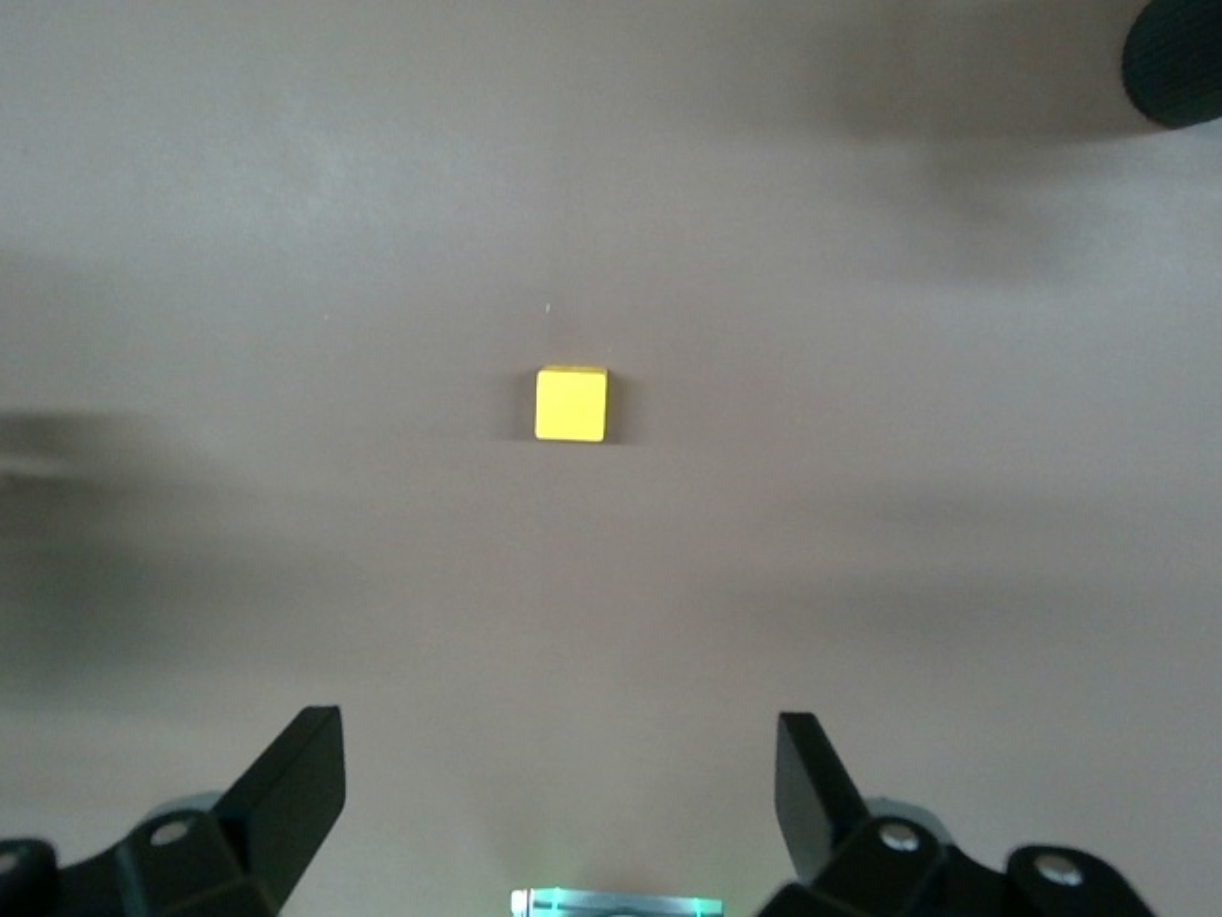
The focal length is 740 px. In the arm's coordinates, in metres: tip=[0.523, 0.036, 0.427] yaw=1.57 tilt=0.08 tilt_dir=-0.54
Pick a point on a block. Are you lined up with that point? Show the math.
Block: pixel (571, 405)
Spot straight below the gripper: (618, 438)
Error right in the picture ≈ -0.032 m
Error up in the picture ≈ 0.031 m
Picture right, in the arm's axes = (cos(yaw), sin(yaw)) = (cos(1.57), sin(1.57)) = (0.001, 1.000)
Picture up, in the arm's axes = (-sin(yaw), cos(yaw)) = (-1.000, 0.001)
Move = error right · picture right + error up · picture up = -0.032 · (0.001, 1.000) + 0.031 · (-1.000, 0.001) = (-0.031, -0.032) m
Goal = tip + move = (0.523, 0.036) + (-0.031, -0.032) = (0.492, 0.004) m
Length of the move = √((-0.031)² + (-0.032)²) = 0.045 m
Lined up (within 0.02 m)? 0.045 ≥ 0.02, so no
